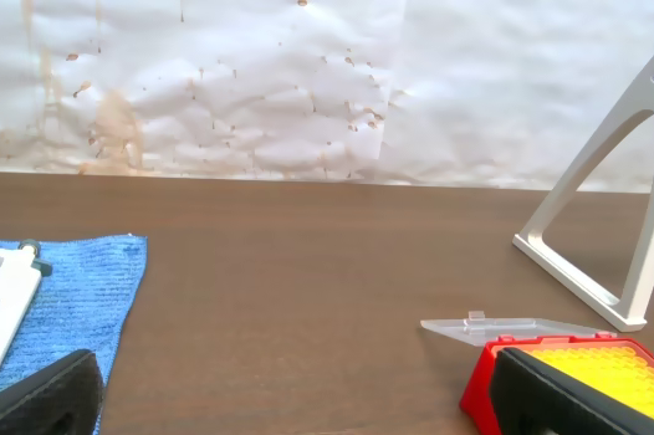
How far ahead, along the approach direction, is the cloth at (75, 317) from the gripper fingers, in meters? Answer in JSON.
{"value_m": 0.183}
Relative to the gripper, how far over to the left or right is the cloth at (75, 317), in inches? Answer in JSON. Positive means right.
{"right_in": -7.4}
